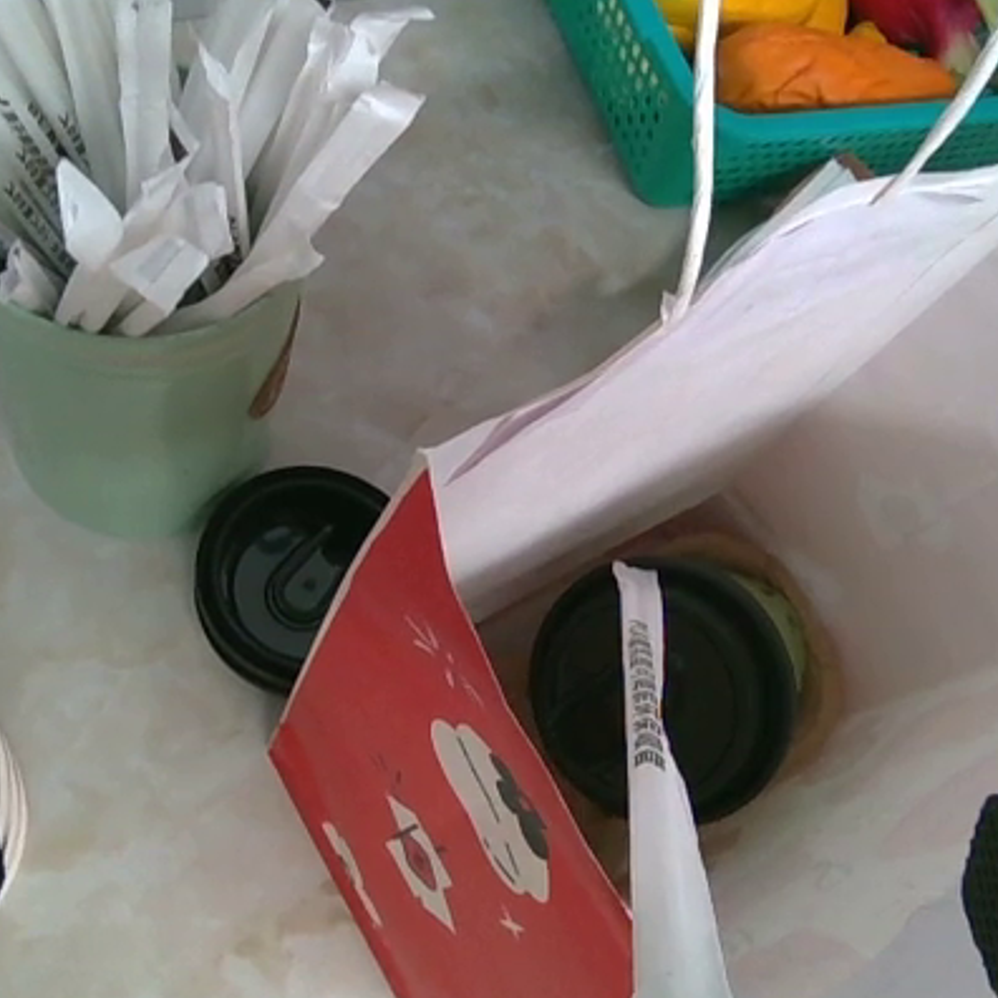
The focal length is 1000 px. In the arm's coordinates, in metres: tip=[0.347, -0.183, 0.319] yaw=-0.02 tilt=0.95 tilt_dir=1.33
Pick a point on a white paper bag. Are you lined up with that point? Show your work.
White paper bag: at (946, 419)
Going straight down, the gripper lands at: (230, 928)
Error right in the image ≈ 0.194 m
Error up in the image ≈ 0.147 m
Image right, in the arm's axes = (cos(yaw), sin(yaw)) = (cos(-0.02), sin(-0.02)) = (1.000, -0.020)
Image up, in the arm's axes = (-sin(yaw), cos(yaw)) = (0.020, 1.000)
Move = error right × image right + error up × image up = 0.194 × (1.000, -0.020) + 0.147 × (0.020, 1.000) = (0.197, 0.143) m
New position = tip + move = (0.347, -0.183) + (0.197, 0.143) = (0.544, -0.040) m
Distance to move = √(0.197² + 0.143²) = 0.243 m
Lined up (within 0.02 m)? 0.243 ≥ 0.02, so no
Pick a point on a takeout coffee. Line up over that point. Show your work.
Takeout coffee: at (732, 679)
Going straight down, the gripper lands at: (230, 928)
Error right in the image ≈ 0.136 m
Error up in the image ≈ 0.071 m
Image right, in the arm's axes = (cos(yaw), sin(yaw)) = (cos(-0.02), sin(-0.02)) = (1.000, -0.020)
Image up, in the arm's axes = (-sin(yaw), cos(yaw)) = (0.020, 1.000)
Move = error right × image right + error up × image up = 0.136 × (1.000, -0.020) + 0.071 × (0.020, 1.000) = (0.137, 0.068) m
New position = tip + move = (0.347, -0.183) + (0.137, 0.068) = (0.484, -0.115) m
Distance to move = √(0.137² + 0.068²) = 0.153 m
Lined up already (within 0.02 m)? 0.153 ≥ 0.02, so no
